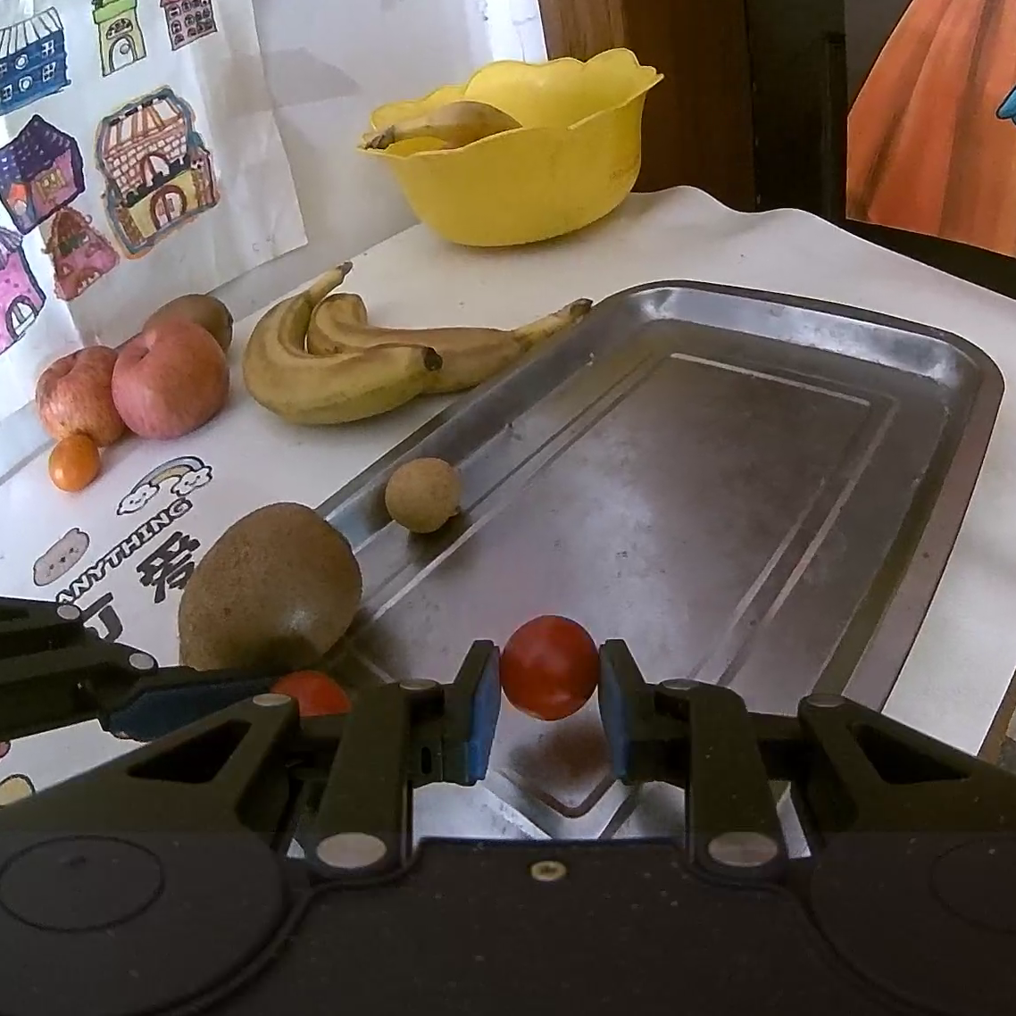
> From where this photo was taken, how far away is the brown kiwi at <268, 588> (millimetres)?
184 millimetres.
> I'm curious how wide the small tan round fruit at <422, 494> is. [millimetres]
29 millimetres.
> Tell me the distance between the camera and the tiny orange fruit at <74, 462>. [millimetres]
306 millimetres.
